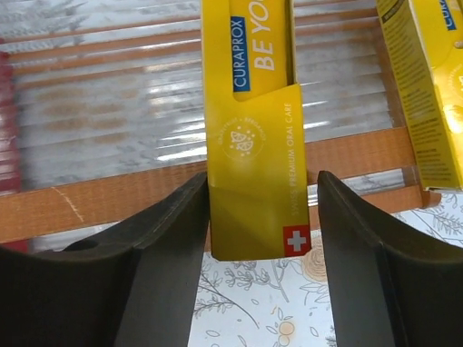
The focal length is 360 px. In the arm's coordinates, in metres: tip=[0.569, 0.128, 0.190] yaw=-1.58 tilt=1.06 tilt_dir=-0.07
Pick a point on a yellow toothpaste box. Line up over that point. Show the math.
Yellow toothpaste box: pixel (253, 114)
Where the gripper would land: (263, 178)
Gap right in the image ~ -0.005 m
Gap up in the image ~ 0.024 m
Image right, in the arm's axes = (cos(yaw), sin(yaw)) = (cos(-1.58), sin(-1.58)) = (-0.009, -1.000)
Image up, in the arm's axes = (-sin(yaw), cos(yaw)) = (1.000, -0.009)
Move = gap right * image right + gap up * image up = -0.005 * (-0.009, -1.000) + 0.024 * (1.000, -0.009) = (0.024, 0.005) m
Target = tip + move = (0.569, 0.128) + (0.024, 0.005) = (0.593, 0.133) m
Distance to move = sqrt(0.024**2 + 0.005**2) = 0.025 m
Lined up already (within 0.02 m)? 0.025 >= 0.02, so no
